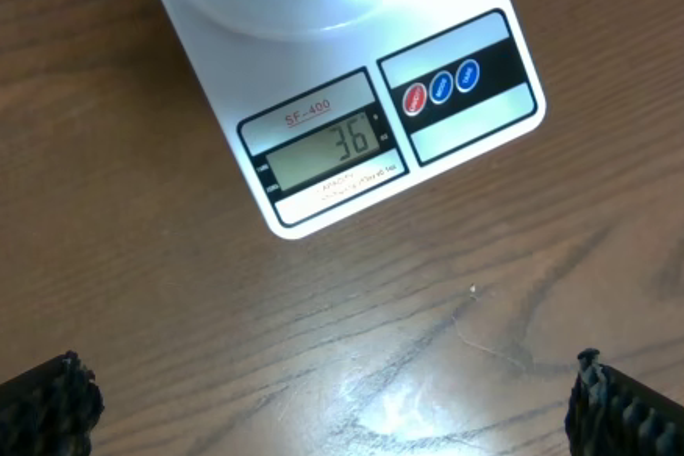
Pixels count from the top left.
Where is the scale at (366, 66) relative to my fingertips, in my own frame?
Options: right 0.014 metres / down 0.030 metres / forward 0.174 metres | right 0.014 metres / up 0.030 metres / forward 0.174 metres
right 0.014 metres / up 0.030 metres / forward 0.174 metres
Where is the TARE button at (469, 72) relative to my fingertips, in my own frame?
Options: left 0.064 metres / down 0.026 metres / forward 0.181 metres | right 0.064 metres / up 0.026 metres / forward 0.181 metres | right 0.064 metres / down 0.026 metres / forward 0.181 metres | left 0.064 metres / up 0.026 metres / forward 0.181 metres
right 0.064 metres / up 0.026 metres / forward 0.181 metres
